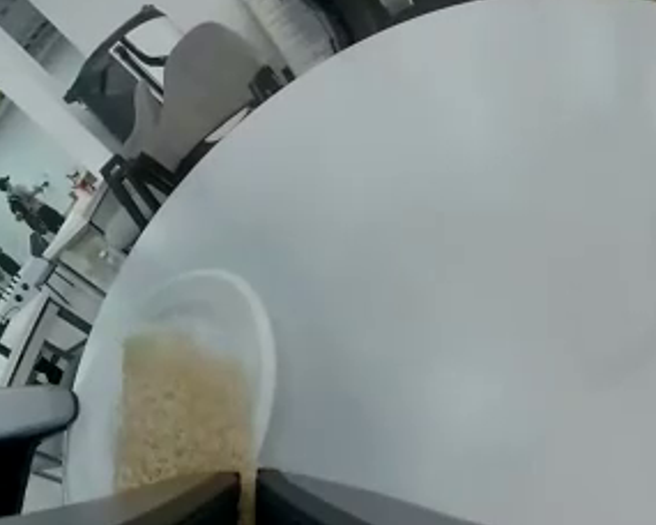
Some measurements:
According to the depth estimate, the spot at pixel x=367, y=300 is 6.8in from the camera.
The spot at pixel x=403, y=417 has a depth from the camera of 5.1in.
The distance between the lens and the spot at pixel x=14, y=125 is 138.6in.
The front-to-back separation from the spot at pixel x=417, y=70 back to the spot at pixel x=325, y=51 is 88.5in.
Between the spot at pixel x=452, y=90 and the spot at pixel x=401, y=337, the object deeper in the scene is the spot at pixel x=452, y=90.
